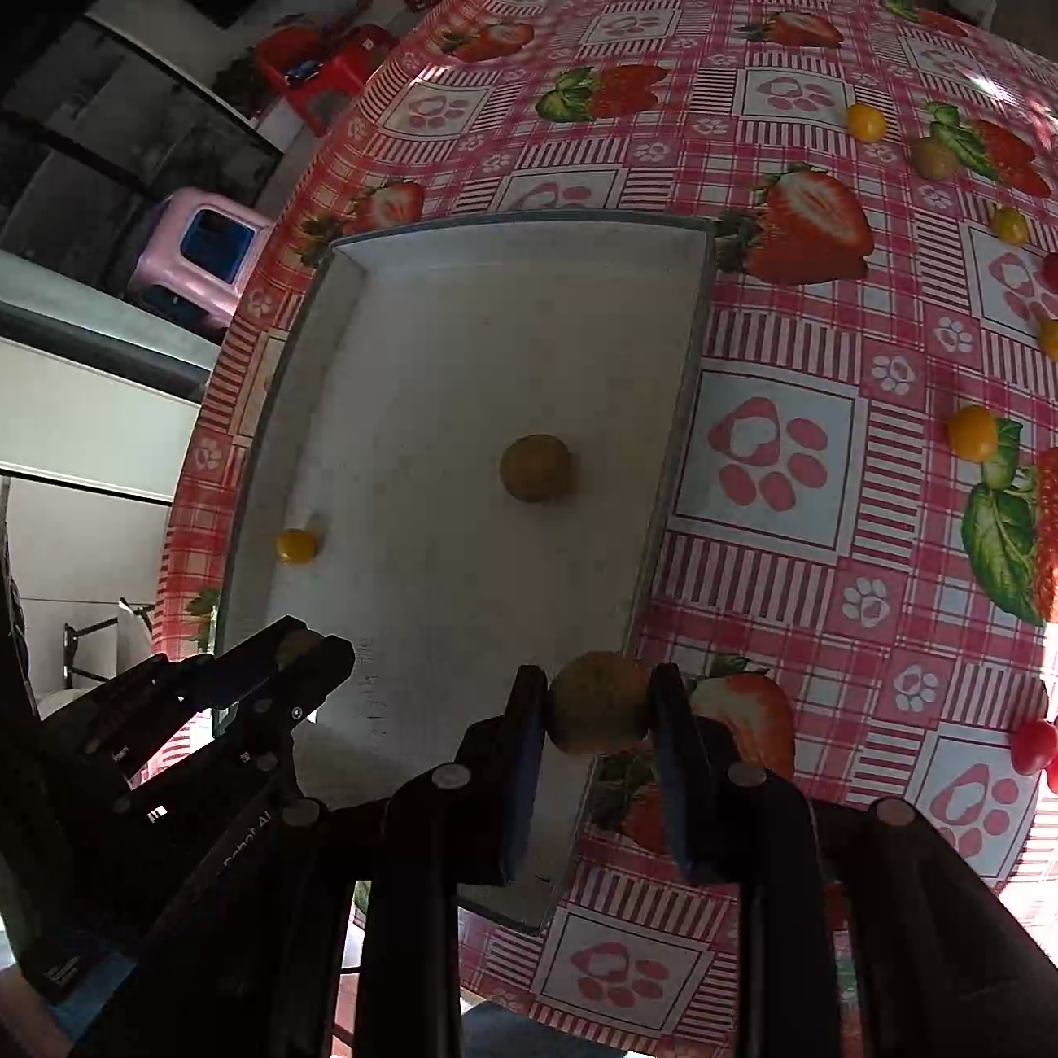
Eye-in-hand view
To crop the small round yellow tomato at <971, 431> out of this picture while leaving the brown fruit at <536, 472> in, which edge, right or left, should the crop come from?
A) right
B) left
-> A
Which side edge of the image does the small round yellow tomato at <971, 431> fail to be nearer to than the brown fruit at <536, 472>, left or right?
A) left
B) right
-> A
